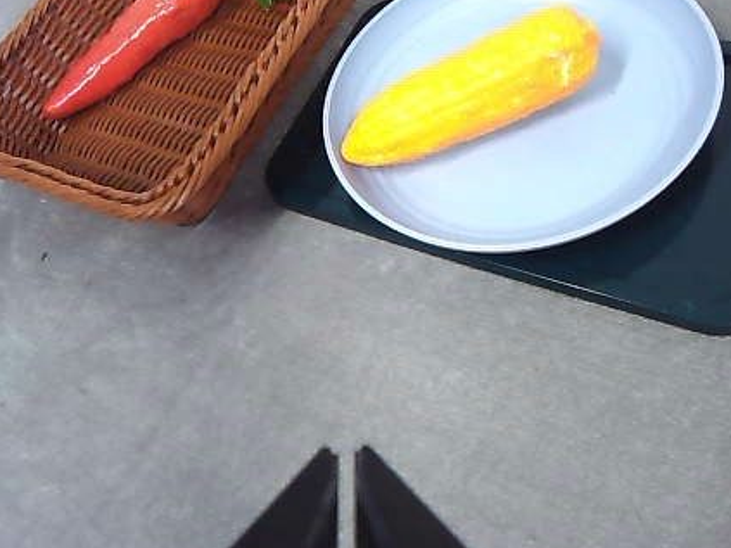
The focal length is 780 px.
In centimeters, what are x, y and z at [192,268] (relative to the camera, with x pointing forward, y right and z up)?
(42.5, -9.5, 0.3)

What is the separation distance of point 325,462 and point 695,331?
27.2 centimetres

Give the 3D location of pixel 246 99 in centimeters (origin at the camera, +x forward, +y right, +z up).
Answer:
(39.4, -6.0, 8.9)

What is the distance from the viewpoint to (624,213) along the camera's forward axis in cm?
35.3

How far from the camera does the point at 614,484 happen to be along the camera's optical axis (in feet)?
1.041

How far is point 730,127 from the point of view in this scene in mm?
387

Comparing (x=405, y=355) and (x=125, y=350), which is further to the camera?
(x=125, y=350)

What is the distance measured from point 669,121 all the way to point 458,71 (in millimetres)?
105

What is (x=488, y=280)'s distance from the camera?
379 mm

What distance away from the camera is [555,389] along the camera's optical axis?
0.343m

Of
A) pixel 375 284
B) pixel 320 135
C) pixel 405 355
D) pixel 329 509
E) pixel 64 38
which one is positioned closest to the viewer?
pixel 329 509

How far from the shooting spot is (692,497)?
308 mm

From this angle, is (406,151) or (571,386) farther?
(406,151)

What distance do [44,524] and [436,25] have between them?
33.7 cm

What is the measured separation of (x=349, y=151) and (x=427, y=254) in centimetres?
6.8

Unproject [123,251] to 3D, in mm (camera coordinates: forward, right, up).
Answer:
(444, -139, 13)

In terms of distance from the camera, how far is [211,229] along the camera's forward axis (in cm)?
43.6

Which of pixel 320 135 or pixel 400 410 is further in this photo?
pixel 320 135

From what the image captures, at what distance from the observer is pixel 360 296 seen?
391mm

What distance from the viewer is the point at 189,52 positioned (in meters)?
0.502

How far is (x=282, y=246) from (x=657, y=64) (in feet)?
0.703

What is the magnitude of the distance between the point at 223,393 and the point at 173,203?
9.6 centimetres

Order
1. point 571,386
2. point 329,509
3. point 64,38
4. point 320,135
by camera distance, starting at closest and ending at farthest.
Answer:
point 329,509 → point 571,386 → point 320,135 → point 64,38
